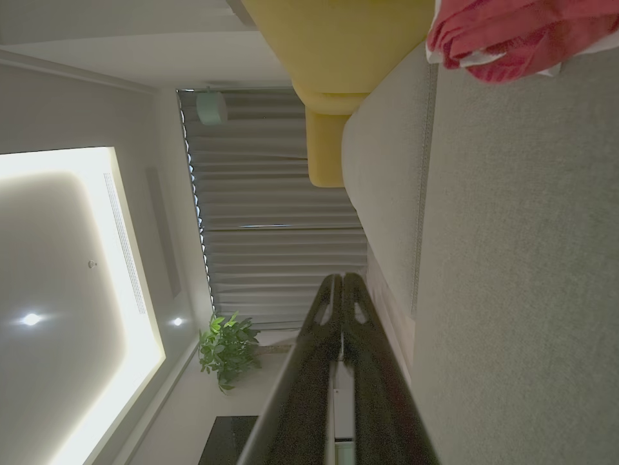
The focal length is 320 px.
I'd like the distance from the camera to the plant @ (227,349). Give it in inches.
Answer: ~130.7 in
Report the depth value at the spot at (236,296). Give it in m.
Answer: ~4.046 m
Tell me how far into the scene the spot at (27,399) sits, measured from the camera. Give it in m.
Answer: ~2.087 m
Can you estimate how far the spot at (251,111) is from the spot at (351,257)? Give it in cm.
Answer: ~199.7 cm
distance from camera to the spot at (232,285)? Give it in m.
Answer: ~4.005 m
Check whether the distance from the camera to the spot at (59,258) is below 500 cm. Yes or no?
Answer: Yes
